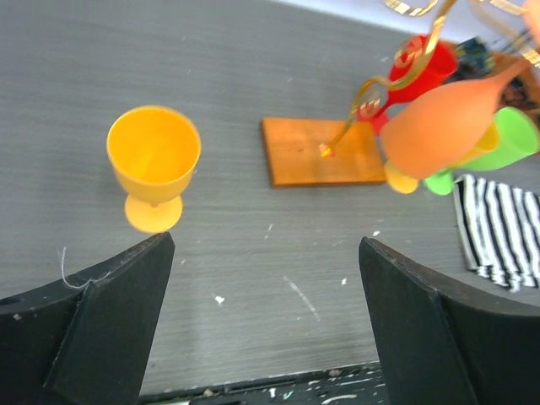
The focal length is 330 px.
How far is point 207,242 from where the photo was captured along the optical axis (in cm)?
45.7

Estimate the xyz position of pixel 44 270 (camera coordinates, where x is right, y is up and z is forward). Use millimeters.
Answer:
(-266, -78, 384)

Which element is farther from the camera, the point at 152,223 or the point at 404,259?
the point at 152,223

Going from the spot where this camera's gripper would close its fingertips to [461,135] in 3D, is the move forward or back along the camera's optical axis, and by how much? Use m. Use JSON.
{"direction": "forward", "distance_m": 0.167}

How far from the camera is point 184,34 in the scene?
1.906 feet

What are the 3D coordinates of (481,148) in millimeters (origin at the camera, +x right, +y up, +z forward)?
(312, 81, 483)

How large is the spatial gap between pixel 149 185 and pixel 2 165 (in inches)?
10.20

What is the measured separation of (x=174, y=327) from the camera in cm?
40.5

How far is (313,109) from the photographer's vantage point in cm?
60.9

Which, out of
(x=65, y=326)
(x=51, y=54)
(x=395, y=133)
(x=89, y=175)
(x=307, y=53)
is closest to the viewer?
(x=65, y=326)

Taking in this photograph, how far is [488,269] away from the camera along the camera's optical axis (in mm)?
582

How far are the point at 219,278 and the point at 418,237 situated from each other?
355 millimetres

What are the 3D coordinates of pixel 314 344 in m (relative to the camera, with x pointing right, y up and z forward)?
(0.060, -0.192, 0.449)

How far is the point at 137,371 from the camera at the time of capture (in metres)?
0.112

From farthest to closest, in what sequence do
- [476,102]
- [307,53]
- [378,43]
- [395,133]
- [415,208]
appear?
[378,43] > [307,53] > [415,208] > [395,133] > [476,102]

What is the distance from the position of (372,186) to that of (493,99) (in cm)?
28.9

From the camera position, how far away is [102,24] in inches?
21.08

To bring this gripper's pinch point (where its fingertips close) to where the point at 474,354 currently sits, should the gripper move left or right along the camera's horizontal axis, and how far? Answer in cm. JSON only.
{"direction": "right", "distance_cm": 4.4}

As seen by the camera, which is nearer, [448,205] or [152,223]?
[152,223]

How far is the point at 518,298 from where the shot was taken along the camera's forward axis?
1.937ft

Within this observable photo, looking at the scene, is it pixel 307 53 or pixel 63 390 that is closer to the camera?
pixel 63 390

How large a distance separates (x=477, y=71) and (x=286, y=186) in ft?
1.922

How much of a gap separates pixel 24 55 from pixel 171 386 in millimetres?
501

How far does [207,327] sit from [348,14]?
2.379 feet

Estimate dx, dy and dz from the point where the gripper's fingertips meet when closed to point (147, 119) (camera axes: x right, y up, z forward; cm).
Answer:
(-12.0, 10.1, 17.7)

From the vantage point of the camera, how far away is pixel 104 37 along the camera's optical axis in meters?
0.528

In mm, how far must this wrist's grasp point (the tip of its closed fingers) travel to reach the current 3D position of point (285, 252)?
342
